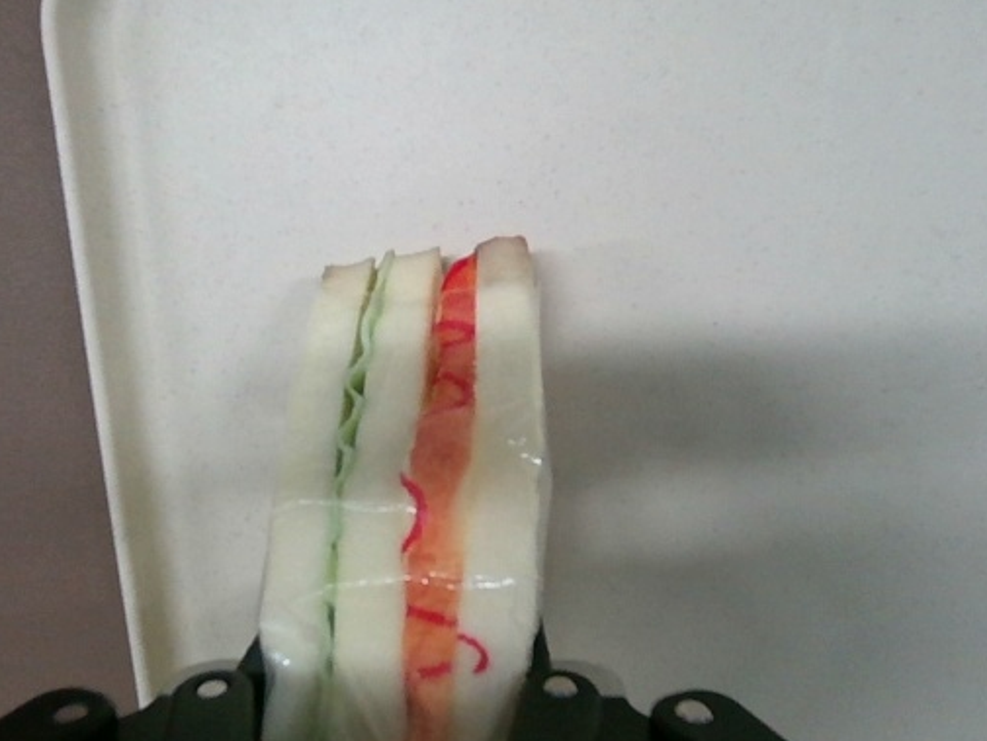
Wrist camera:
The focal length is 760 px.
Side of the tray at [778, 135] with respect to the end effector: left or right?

Right

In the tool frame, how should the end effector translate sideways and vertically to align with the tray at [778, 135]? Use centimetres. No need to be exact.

Right by 8 centimetres, up by 11 centimetres

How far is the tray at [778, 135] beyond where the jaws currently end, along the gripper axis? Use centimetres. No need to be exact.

3 centimetres

